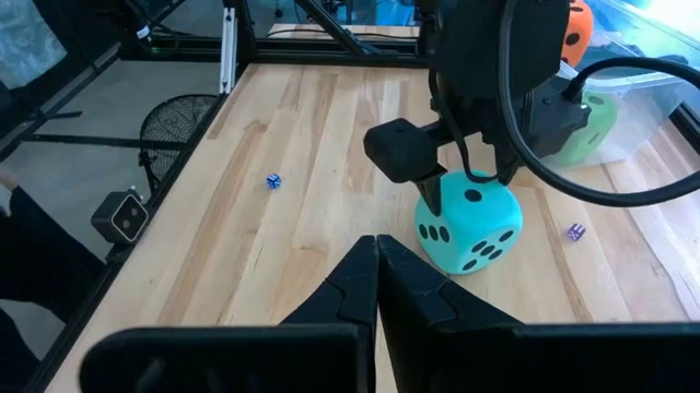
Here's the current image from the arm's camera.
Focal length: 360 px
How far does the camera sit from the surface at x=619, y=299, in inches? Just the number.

14

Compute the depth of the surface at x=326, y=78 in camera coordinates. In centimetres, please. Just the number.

67

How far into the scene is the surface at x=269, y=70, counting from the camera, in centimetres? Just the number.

69

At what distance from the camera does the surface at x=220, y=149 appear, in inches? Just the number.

21

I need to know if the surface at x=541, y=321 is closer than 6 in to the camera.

No.

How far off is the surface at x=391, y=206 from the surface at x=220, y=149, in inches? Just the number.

11

